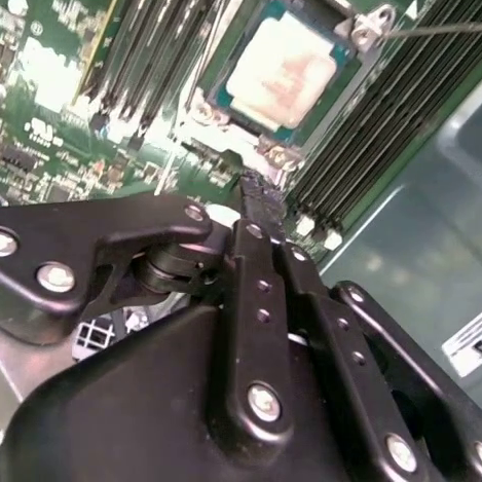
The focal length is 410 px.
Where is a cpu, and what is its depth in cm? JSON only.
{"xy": [287, 75], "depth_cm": 19.6}
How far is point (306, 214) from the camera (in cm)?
23.3
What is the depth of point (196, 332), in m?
0.081
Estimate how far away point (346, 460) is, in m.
0.068
